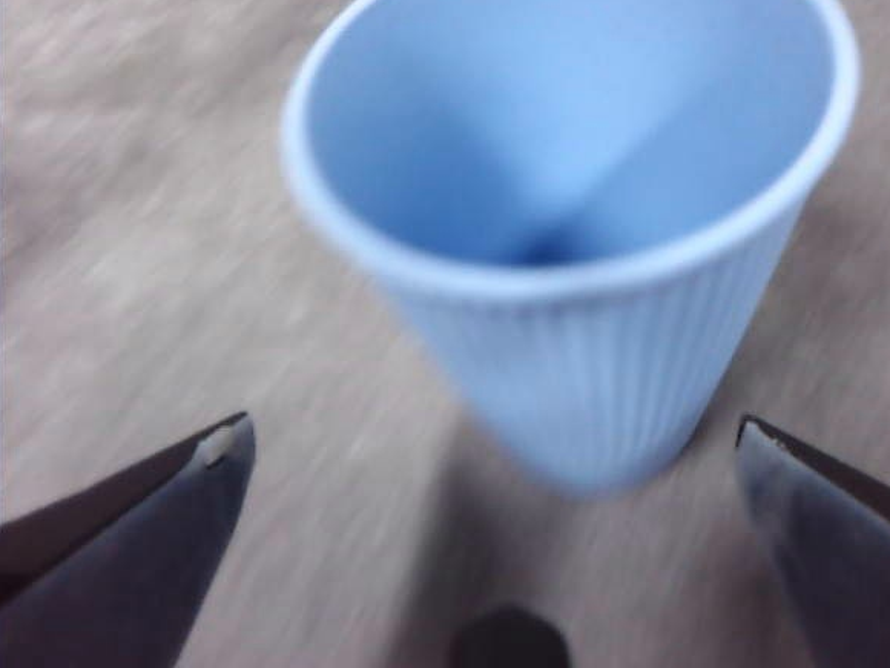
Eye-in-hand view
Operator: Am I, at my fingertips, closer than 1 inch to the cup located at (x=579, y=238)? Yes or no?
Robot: no
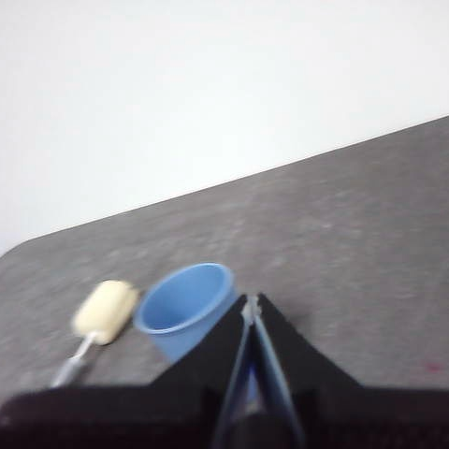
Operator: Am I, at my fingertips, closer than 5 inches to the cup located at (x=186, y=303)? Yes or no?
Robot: no
